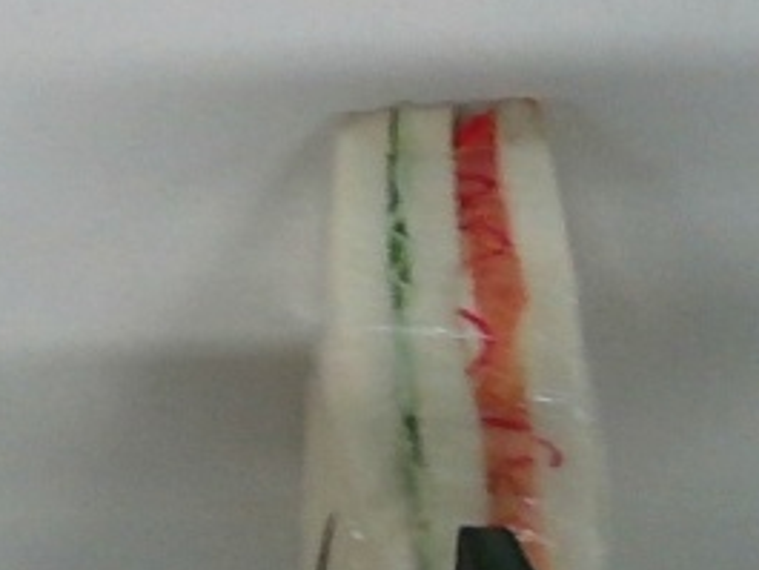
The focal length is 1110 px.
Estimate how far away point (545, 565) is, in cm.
20.8
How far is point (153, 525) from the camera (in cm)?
30.0
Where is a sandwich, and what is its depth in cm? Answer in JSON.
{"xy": [456, 428], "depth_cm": 21.3}
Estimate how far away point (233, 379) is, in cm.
28.9
